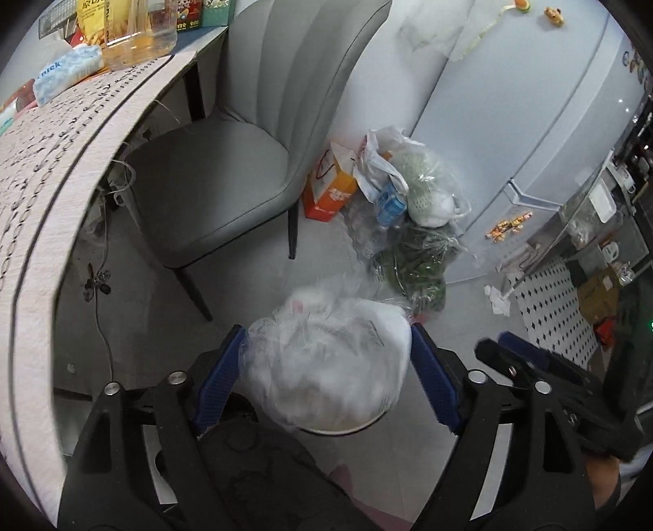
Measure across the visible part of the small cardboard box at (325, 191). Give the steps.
Actual size ≈ 32.6 cm
Endpoints: (307, 217), (353, 152)
Apparent size = √((353 − 307)² + (217 − 152)²) = 80 px
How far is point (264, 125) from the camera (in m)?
0.62
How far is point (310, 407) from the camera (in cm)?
9.7
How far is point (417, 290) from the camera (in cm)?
78.7
